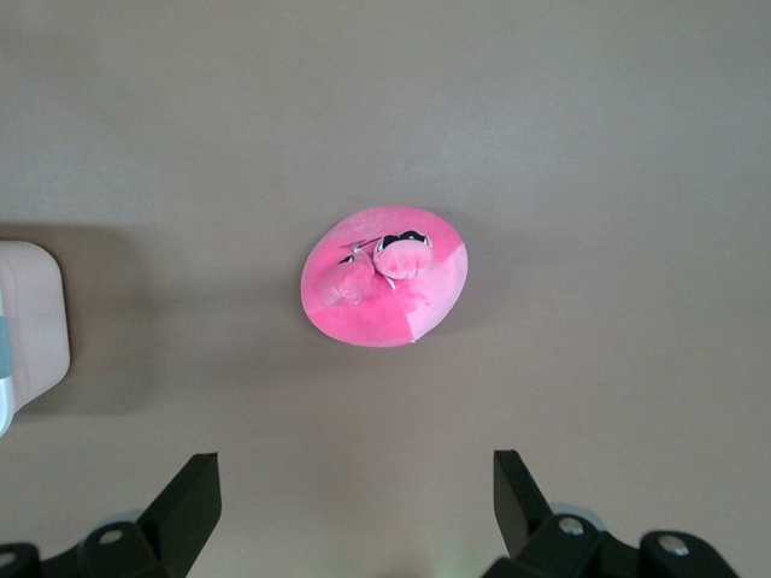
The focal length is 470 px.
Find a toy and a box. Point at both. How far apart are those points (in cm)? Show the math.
Toy: pixel (387, 293), depth ~ 44.7 cm
Box: pixel (30, 313), depth ~ 51.8 cm
Offset in the image plane ~ 40.1 cm
Depth offset = 51.8 - 44.7 = 7.1 cm
Total distance = sqrt(offset in the image plane**2 + depth offset**2) = sqrt(40.1**2 + 7.1**2) = 40.7 cm
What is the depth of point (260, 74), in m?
0.556
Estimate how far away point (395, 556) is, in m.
0.672
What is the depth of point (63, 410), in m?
0.640
